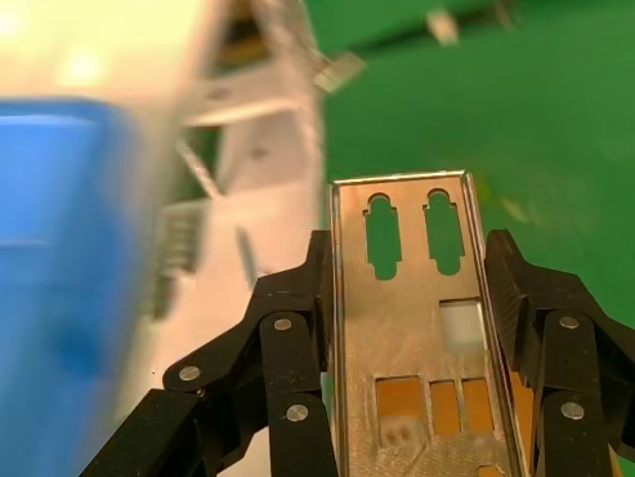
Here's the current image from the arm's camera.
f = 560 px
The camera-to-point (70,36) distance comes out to 37 centimeters.
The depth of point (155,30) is 36 centimeters.
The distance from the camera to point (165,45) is 35 centimeters.
